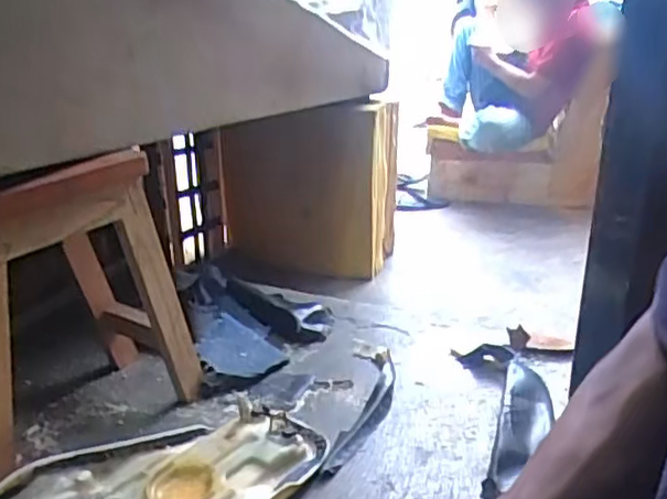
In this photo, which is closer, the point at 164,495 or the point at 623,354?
the point at 623,354

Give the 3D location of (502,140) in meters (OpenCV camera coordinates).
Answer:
(0.550, -0.348, 2.308)

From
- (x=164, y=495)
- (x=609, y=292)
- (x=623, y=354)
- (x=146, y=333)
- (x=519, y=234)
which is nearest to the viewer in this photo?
(x=623, y=354)

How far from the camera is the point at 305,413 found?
121.5 centimetres

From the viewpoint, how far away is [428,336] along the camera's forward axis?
1444 mm

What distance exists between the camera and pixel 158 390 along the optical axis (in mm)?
1279

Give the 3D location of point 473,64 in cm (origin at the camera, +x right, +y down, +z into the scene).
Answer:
(46.1, -60.0, 236.0)

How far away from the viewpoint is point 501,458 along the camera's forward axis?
40.60 inches

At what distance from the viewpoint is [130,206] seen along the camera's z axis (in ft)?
3.493

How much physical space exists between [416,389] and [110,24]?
786 millimetres

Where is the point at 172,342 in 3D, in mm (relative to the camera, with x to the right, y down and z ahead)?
(-278, 162, 1194)

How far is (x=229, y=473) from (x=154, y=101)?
0.626 m

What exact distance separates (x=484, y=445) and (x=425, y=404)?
5.75 inches

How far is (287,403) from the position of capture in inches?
48.69

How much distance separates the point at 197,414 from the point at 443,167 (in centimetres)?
160.7

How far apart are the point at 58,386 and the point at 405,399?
2.140 ft

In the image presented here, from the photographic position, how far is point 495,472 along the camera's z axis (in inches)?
39.54

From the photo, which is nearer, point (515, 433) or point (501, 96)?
point (515, 433)

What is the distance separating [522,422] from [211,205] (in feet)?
4.095

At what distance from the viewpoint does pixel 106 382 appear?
131.3 centimetres

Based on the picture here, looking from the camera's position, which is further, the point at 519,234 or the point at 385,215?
the point at 519,234

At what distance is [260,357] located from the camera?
1349 mm

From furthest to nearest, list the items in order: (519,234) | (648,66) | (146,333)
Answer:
(519,234)
(146,333)
(648,66)
